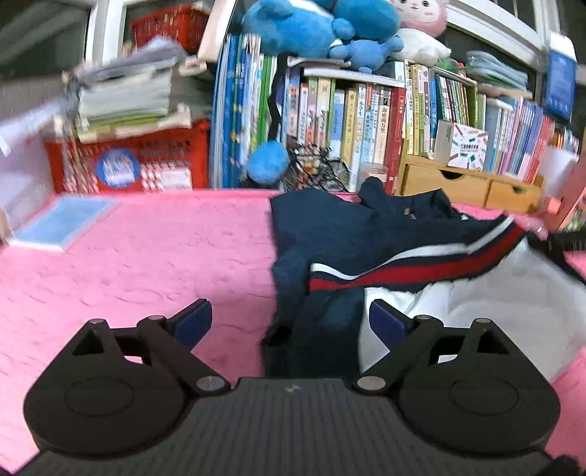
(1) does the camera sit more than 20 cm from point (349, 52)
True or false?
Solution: True.
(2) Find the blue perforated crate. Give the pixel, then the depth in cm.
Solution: Not in frame.
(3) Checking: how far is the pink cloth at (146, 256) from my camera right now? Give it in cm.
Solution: 28.7
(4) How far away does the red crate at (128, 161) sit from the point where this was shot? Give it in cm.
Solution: 42.2
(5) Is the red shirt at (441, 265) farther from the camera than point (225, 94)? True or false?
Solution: No red shirt visible.
